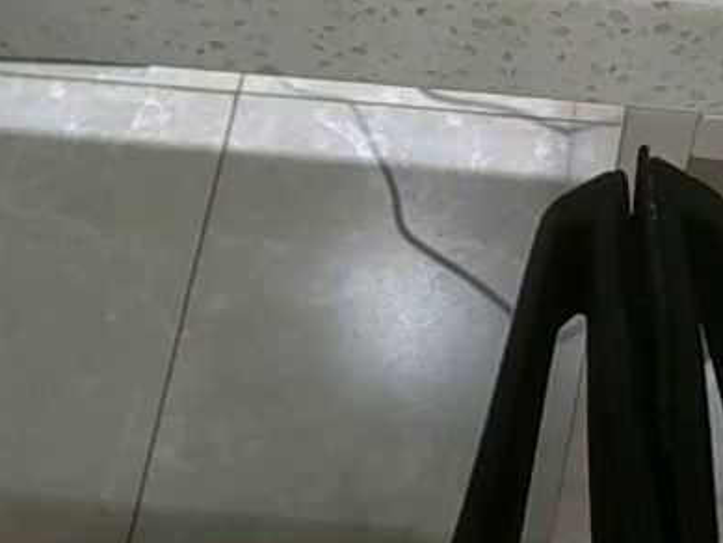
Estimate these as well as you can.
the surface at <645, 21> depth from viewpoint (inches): 10.0
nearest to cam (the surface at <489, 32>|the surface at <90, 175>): surface at <489, 32>
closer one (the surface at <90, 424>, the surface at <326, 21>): surface at <326, 21>
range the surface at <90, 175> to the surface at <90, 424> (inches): 11.1
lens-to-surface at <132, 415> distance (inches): 47.1
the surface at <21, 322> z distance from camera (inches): 49.4
